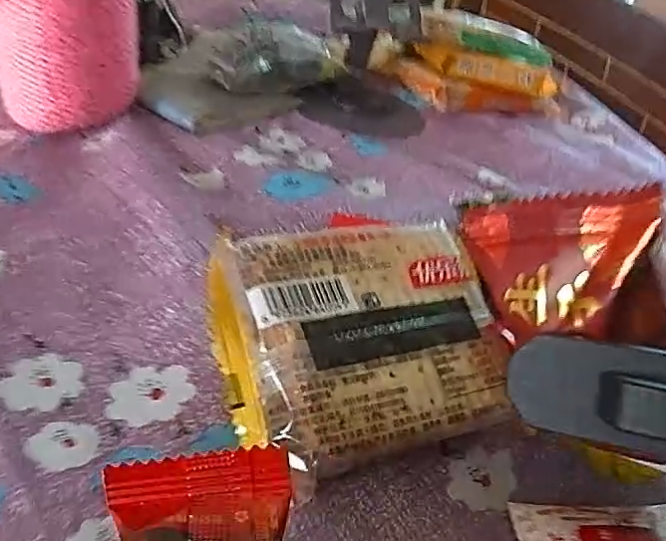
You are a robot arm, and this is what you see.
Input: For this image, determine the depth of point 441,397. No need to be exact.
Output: ~17 centimeters.
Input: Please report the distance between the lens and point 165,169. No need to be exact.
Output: ~28 centimeters.
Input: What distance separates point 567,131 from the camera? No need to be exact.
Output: ~41 centimeters.
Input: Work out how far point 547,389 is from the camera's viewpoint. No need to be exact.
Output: ~11 centimeters.
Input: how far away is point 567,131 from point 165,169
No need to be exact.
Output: ~29 centimeters.
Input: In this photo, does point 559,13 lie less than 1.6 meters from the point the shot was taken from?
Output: Yep.
